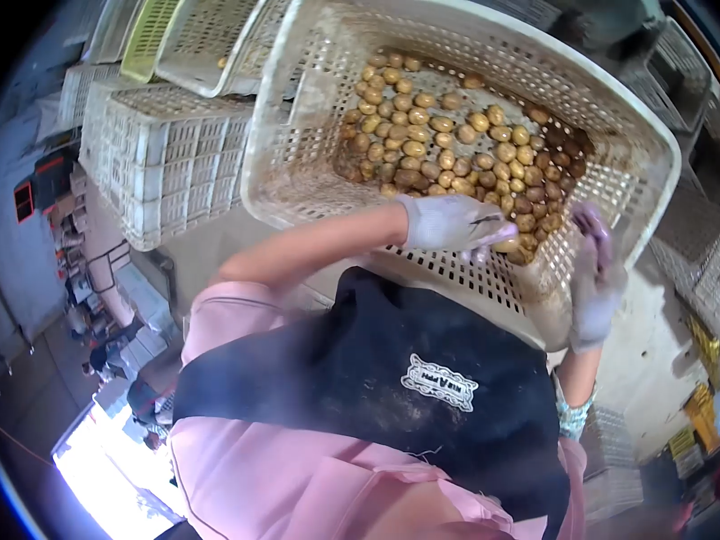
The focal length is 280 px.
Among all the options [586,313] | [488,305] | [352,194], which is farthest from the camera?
[352,194]

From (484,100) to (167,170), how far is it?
0.646 m

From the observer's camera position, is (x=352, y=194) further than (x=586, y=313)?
Yes

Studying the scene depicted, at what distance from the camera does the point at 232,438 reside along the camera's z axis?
0.471ft

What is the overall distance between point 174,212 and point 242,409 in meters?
0.550

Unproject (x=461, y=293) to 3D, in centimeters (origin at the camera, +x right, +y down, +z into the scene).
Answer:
(13.3, 3.0, 34.3)

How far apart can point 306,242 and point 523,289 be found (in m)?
0.372

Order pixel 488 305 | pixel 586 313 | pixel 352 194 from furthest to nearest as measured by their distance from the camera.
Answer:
1. pixel 352 194
2. pixel 488 305
3. pixel 586 313

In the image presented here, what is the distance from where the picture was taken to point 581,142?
0.350 m

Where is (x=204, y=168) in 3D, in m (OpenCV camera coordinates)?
(-0.367, -0.239, 0.541)

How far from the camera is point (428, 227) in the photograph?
10.27 inches

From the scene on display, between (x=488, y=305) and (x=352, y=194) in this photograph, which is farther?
(x=352, y=194)

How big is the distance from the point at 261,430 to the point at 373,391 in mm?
85

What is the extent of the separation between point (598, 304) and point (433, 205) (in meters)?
0.211

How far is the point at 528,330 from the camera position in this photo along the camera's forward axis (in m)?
0.317

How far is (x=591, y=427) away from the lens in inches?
46.60

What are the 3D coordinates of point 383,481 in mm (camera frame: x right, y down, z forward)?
(11, 128, 132)

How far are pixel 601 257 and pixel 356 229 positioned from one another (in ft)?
0.845

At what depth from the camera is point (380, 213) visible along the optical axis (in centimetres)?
27.7

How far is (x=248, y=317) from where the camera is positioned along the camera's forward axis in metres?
0.238

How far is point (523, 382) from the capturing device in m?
0.209

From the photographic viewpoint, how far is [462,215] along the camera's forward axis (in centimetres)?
26.2
